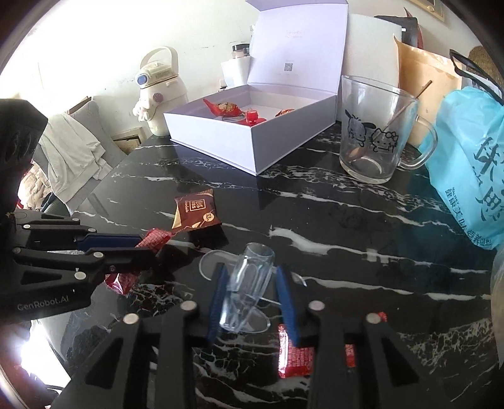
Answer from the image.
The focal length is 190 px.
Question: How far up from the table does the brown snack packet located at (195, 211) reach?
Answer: 1.6 centimeters

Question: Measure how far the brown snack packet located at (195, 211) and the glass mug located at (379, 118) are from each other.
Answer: 18.8 centimeters

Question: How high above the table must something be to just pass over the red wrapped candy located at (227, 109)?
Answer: 4.7 centimeters

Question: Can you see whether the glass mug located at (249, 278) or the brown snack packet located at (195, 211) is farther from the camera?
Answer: The brown snack packet

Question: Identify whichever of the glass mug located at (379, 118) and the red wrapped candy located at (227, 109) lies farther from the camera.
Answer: The red wrapped candy

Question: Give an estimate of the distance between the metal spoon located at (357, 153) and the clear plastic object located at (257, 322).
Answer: 18.1 centimeters

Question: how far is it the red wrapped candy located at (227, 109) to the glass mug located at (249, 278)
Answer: 30.1 centimeters

